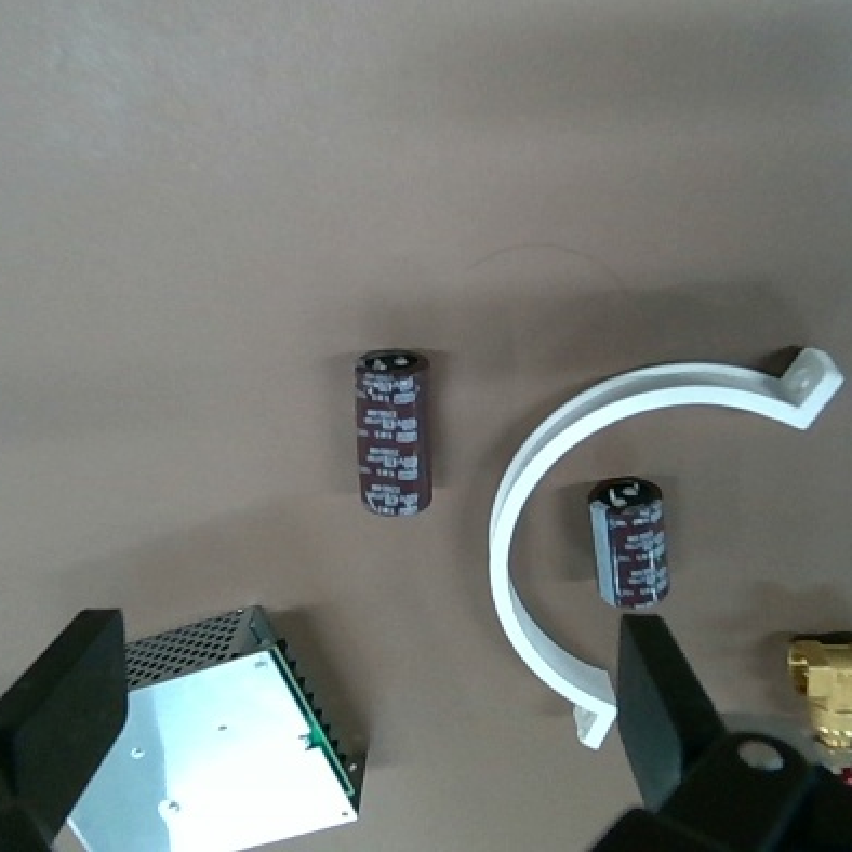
How far must you still advance to be level with the dark electrolytic capacitor at (390, 377)? Answer in a sentence. Answer: The gripper's remaining advance to be level with the dark electrolytic capacitor at (390, 377) is 0.156 m.
Compute the lateral displacement of the white curved strip from the center of the fingertips. Answer in a sentence. Answer: For the fingers to line up with the white curved strip, the hand should shift 0.153 m right.
Figure out if the end effector must move up or down in its own image frame to point at the white curved strip. Answer in a sentence. Answer: Going by the hand-eye camera, the hand must shift toward the white curved strip up.
fingertips to the white curved strip, forward component along the approach axis only? Answer in a sentence. Answer: Along the tool axis, the white curved strip sits beyond the tool tip by 0.162 m.
